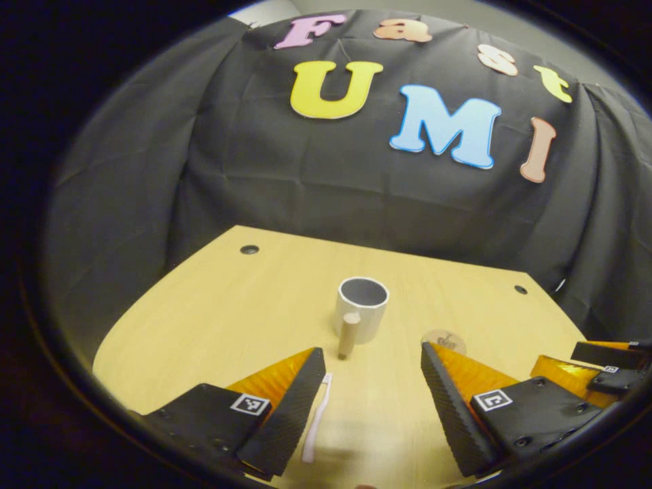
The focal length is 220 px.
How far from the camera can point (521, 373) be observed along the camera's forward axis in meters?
0.207

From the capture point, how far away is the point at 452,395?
5.9cm

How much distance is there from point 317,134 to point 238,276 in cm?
58.9

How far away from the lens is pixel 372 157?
2.257 feet

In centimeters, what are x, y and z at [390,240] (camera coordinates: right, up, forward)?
(24.6, 2.0, 80.1)

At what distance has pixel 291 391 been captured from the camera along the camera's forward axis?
7.9 centimetres

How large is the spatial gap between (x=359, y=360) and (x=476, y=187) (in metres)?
0.756

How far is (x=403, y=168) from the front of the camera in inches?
26.75

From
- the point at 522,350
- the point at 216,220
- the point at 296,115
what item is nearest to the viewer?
the point at 522,350

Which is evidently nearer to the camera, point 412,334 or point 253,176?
point 412,334

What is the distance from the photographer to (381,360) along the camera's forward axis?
300 mm

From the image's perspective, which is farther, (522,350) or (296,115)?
(296,115)

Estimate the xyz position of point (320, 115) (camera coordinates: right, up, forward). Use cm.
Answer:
(-4.5, 52.3, 65.7)

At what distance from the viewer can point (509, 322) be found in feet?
1.155

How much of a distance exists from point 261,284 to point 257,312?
0.105 m

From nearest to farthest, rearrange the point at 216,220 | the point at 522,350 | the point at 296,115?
1. the point at 522,350
2. the point at 296,115
3. the point at 216,220

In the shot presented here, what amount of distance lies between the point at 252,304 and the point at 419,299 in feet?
1.244

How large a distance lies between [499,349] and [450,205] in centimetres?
59.3

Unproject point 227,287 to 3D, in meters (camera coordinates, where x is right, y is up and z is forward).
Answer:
(-0.238, -0.111, 0.470)

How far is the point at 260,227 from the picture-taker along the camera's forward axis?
899mm

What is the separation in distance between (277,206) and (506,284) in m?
0.904

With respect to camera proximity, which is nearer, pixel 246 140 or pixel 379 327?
pixel 379 327

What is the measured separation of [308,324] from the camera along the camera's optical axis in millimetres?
382
